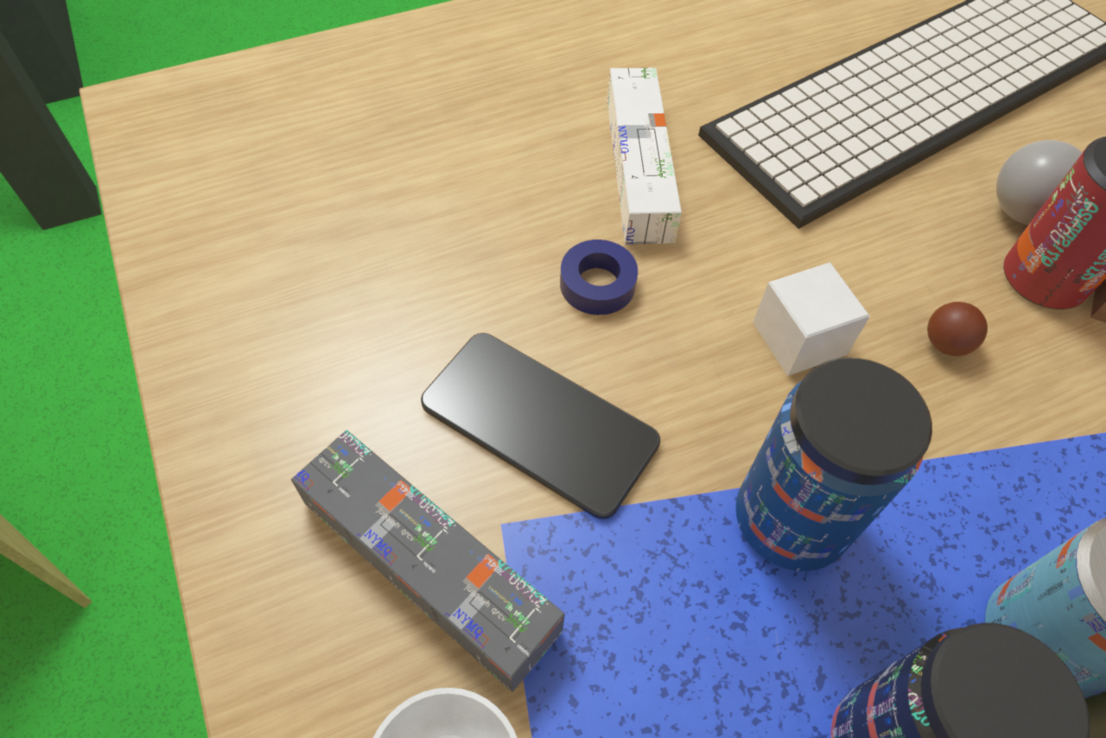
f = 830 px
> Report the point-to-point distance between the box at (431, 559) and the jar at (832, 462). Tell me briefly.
Roughly 23.1 cm in a straight line.
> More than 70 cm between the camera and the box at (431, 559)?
no
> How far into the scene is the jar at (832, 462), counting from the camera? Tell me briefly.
Around 41.5 cm.
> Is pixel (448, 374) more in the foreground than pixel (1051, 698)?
no
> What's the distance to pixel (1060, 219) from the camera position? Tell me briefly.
59.1 cm.
